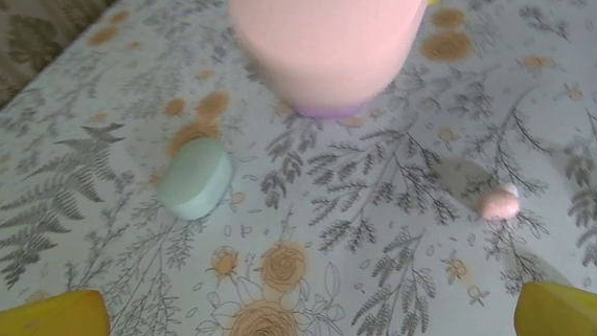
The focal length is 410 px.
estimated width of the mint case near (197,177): 0.045 meters
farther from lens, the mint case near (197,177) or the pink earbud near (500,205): the mint case
